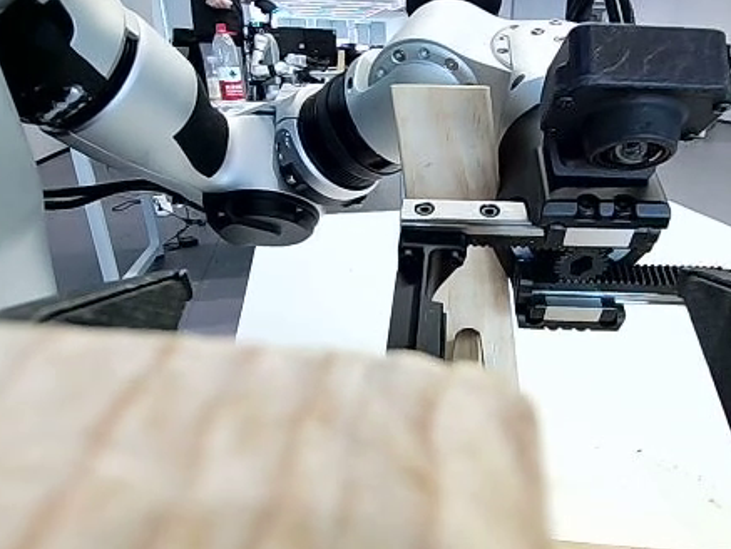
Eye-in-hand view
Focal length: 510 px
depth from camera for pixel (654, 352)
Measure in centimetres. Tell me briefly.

It's roughly 42.7 centimetres from the lens.

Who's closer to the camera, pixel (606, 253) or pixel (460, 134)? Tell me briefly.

Pixel (606, 253).

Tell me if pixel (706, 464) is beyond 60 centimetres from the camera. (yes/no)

no

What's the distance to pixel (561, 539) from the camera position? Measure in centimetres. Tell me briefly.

27.3 centimetres from the camera.

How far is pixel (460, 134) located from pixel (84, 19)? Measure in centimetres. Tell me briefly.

It comes to 18.1 centimetres.

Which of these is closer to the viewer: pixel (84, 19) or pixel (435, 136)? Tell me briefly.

Pixel (435, 136) sits closer.

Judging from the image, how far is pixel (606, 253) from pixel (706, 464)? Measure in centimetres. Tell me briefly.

Estimated: 24.3 centimetres.

